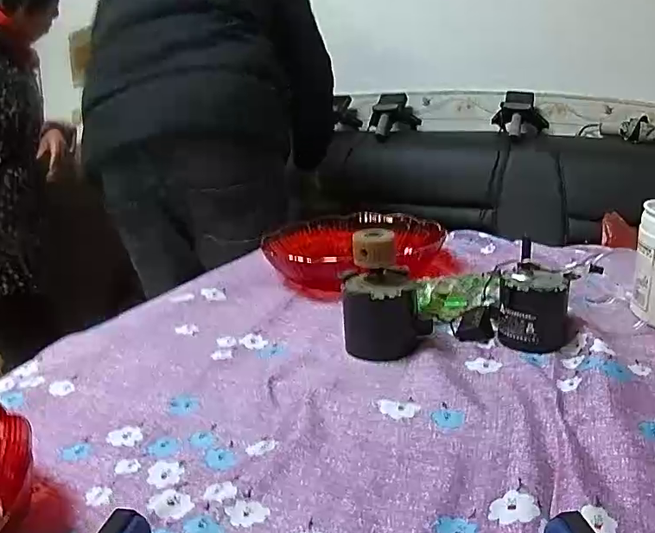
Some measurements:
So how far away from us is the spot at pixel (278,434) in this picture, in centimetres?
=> Estimated at 30.7 centimetres.
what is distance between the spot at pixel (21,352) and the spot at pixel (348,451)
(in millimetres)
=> I'd say 1082 millimetres.
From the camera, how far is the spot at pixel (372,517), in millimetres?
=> Approximately 235 millimetres.
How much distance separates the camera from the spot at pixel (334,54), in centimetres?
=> Somewhere near 177.4 centimetres.
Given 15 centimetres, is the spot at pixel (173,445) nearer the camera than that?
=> no
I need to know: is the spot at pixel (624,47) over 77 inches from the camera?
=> no
